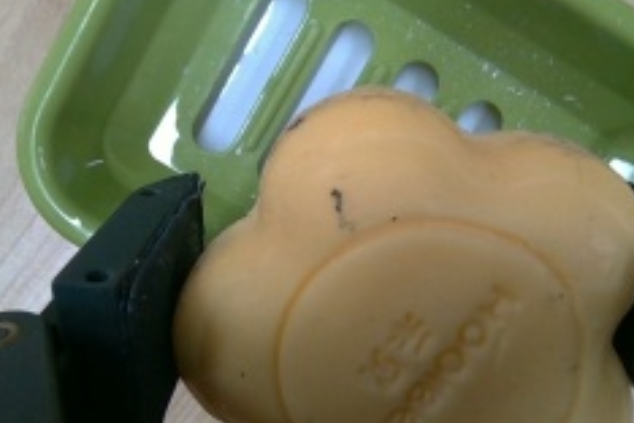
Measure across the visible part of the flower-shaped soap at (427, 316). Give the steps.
Actual size ≈ 5.1 cm
Opposite edges: (185, 289), (610, 338)
Size in the image = √((610 - 185)² + (338 - 289)²) = 428 px
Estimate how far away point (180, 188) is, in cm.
9.0
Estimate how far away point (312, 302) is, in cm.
6.2
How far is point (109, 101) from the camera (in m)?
0.124
